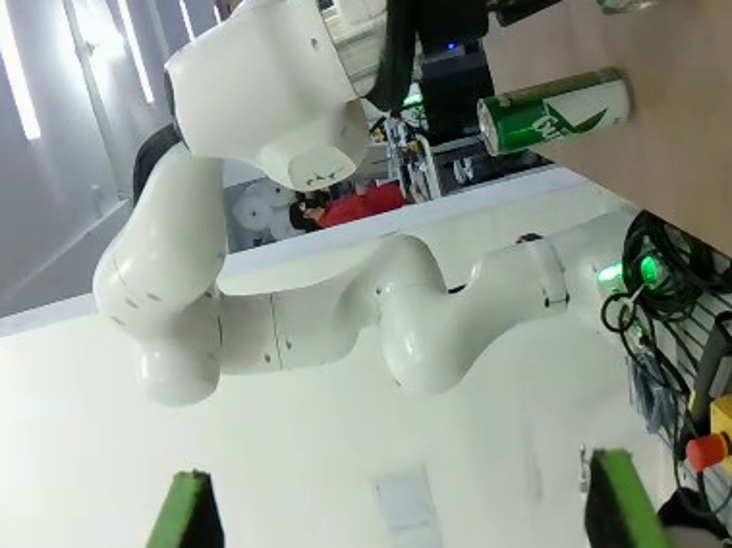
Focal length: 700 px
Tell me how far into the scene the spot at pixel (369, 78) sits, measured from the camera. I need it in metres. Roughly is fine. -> 0.45 metres
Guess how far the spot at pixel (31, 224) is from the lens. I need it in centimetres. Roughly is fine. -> 276 centimetres
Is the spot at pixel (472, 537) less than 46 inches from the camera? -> nope
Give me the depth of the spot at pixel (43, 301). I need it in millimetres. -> 2749 millimetres
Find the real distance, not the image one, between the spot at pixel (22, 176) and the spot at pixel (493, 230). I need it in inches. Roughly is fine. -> 82 inches
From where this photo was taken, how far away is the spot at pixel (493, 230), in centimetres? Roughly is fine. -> 178 centimetres
